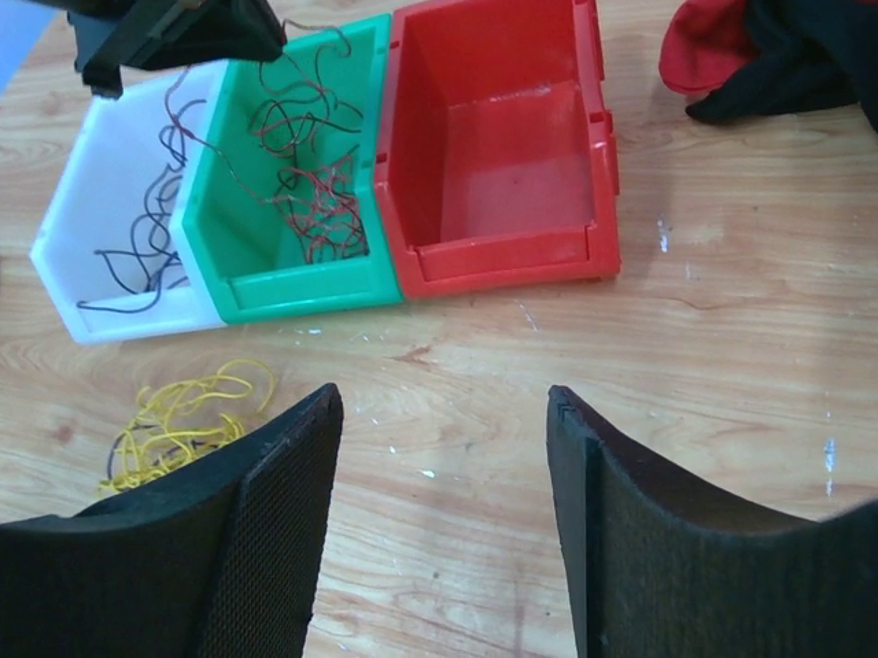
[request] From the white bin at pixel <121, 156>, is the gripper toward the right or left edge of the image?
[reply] right
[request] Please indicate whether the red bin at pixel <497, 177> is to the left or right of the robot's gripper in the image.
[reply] right
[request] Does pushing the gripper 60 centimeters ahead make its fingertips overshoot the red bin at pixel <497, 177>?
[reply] yes
